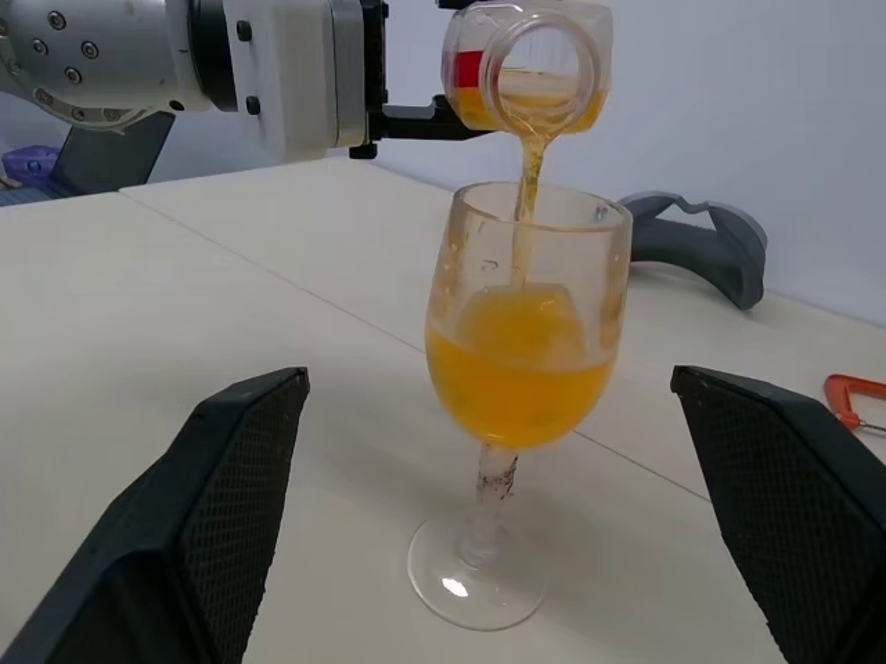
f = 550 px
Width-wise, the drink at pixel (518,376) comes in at 5.5 cm.
